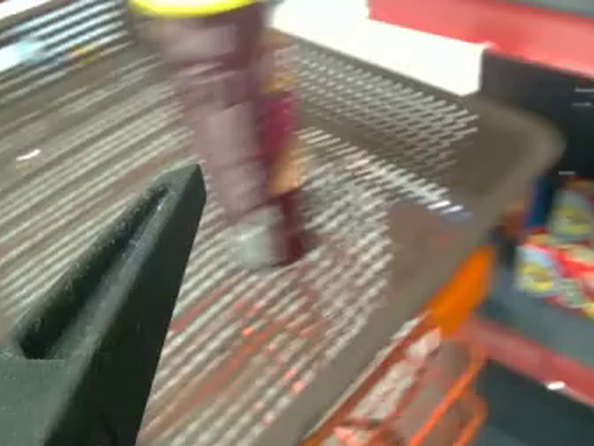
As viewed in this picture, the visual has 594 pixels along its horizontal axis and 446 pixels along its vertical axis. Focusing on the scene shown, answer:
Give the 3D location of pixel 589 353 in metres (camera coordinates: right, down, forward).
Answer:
(0.345, 0.155, 0.645)

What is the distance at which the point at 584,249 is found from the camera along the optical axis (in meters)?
0.63

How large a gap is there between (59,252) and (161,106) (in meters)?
0.17

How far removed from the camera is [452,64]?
48.6 centimetres

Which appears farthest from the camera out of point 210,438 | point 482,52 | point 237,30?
point 482,52

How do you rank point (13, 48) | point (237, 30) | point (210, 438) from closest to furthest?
point (237, 30) → point (210, 438) → point (13, 48)

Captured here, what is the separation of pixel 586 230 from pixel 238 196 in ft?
1.57

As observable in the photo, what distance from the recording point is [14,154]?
0.55 m

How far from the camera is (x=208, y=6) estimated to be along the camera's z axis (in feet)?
0.88

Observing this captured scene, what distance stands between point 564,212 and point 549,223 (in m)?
0.03

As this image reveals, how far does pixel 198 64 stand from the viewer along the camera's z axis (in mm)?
290

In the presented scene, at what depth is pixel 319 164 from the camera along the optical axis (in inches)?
19.76

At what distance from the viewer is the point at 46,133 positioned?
558mm

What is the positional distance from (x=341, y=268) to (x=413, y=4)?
0.23 metres

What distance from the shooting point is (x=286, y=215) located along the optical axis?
372mm

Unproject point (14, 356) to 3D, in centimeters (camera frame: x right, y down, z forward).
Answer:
(-3.7, 1.8, 8.5)

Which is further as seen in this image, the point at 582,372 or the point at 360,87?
the point at 582,372

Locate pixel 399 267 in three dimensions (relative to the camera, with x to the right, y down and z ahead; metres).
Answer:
(0.076, 0.032, 0.422)

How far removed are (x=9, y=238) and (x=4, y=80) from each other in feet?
0.55

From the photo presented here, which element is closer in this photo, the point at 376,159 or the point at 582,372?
the point at 376,159

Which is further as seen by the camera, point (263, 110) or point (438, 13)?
point (438, 13)

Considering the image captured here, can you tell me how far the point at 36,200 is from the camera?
20.24 inches

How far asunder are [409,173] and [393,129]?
0.125 ft
